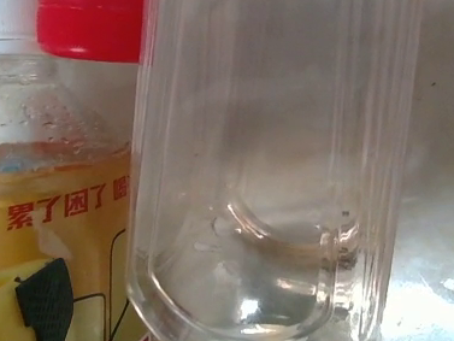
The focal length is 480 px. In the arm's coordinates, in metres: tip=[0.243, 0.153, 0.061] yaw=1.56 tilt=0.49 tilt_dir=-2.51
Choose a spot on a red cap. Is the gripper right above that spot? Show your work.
Red cap: pixel (93, 18)
Going straight down, the gripper lands at: (321, 209)
Gap right in the image ≈ -0.046 m
Gap up in the image ≈ 0.055 m
Image right, in the arm's axes = (cos(yaw), sin(yaw)) = (cos(1.56), sin(1.56)) = (0.011, 1.000)
Image up, in the arm's axes = (-sin(yaw), cos(yaw)) = (-1.000, 0.011)
Move = gap right × image right + gap up × image up = -0.046 × (0.011, 1.000) + 0.055 × (-1.000, 0.011) = (-0.056, -0.045) m
New position = tip + move = (0.243, 0.153) + (-0.056, -0.045) = (0.187, 0.108) m
Distance to move = √((-0.056)² + (-0.045)²) = 0.072 m
Lined up (within 0.02 m)? 0.072 ≥ 0.02, so no
